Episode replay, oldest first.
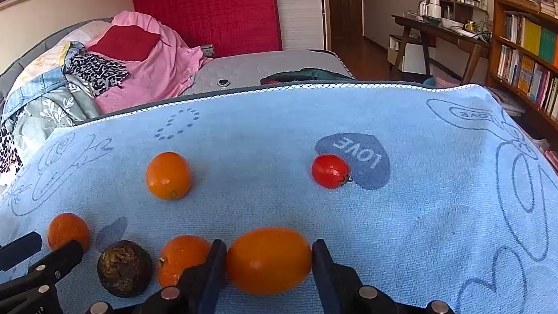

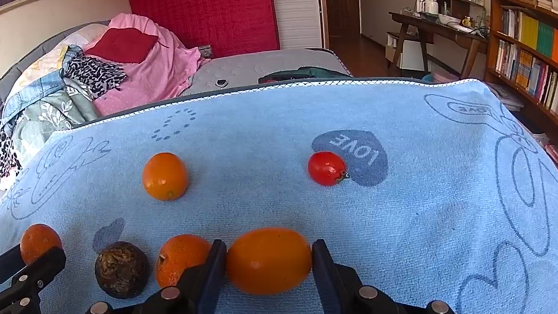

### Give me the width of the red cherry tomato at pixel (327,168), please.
1.1 inches.

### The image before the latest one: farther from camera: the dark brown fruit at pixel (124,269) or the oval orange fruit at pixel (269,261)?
The dark brown fruit.

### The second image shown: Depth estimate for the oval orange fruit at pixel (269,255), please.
4.2 inches.

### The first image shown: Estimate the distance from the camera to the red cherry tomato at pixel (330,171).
6.5 inches.

